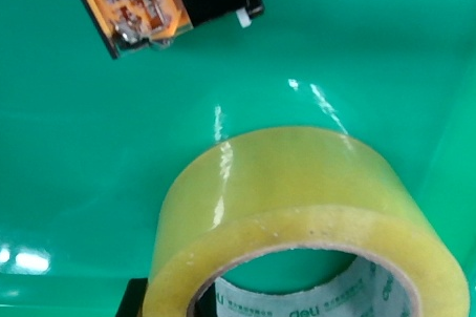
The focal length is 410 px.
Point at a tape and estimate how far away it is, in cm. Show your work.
Location: (274, 190)
Opposite edges: (154, 255), (455, 261)
Size in pixels = √((455 − 154)² + (261 − 255)²) = 301 px
Real size ≈ 9.3 cm
Distance = focal length × real size / size in pixels = 410 × 9.3 / 301 = 12.7 cm
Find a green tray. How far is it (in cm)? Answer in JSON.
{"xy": [22, 154], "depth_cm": 16.2}
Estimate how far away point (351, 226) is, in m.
0.115
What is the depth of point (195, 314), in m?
0.138
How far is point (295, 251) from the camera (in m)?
0.184
